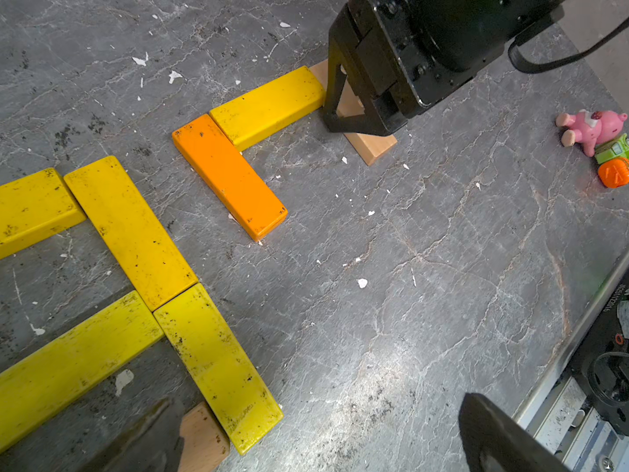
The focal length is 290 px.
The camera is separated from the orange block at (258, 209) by 19.9 cm.
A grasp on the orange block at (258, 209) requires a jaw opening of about 3.0 cm.
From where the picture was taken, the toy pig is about 32.4 cm away.
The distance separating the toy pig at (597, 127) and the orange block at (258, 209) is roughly 38.4 cm.
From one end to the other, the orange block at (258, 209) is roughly 8.9 cm.
